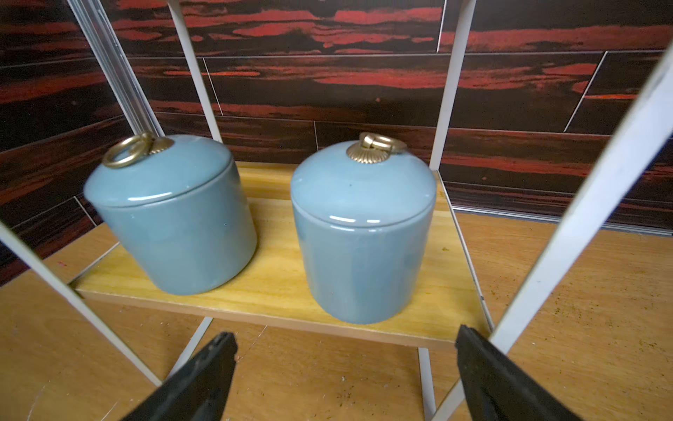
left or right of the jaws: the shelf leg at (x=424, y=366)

Right

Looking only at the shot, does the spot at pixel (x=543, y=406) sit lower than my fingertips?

Yes

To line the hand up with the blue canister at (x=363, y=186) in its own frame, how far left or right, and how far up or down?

Right: 0.009m, up: 0.050m

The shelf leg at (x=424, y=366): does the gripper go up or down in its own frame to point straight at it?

Down

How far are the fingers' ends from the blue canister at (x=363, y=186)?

0.061m

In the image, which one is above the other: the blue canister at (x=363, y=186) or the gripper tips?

The blue canister at (x=363, y=186)

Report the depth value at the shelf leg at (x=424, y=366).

0.270m

